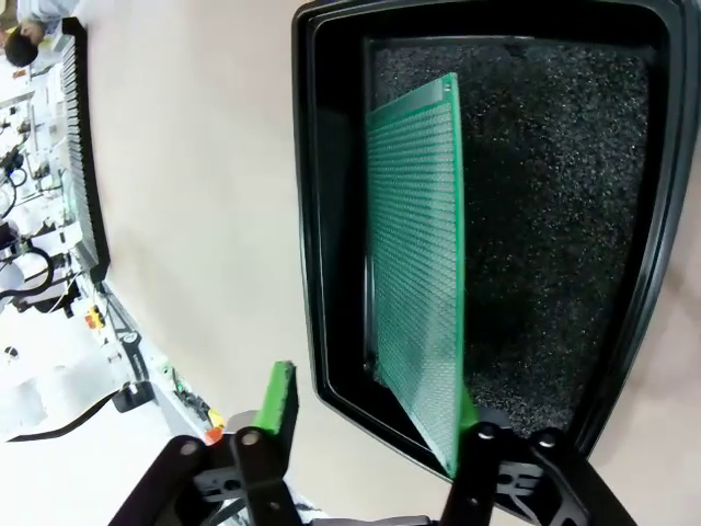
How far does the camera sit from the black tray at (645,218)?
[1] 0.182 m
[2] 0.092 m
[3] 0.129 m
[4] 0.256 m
2
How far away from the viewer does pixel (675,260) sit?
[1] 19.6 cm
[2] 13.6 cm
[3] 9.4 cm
3
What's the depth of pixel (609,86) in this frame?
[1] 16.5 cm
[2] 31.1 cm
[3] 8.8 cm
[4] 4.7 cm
3
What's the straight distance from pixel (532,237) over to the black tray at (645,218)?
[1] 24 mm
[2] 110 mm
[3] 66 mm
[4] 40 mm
4
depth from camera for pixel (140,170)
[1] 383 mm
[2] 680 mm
1
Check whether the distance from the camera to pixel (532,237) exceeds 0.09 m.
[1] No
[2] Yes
2
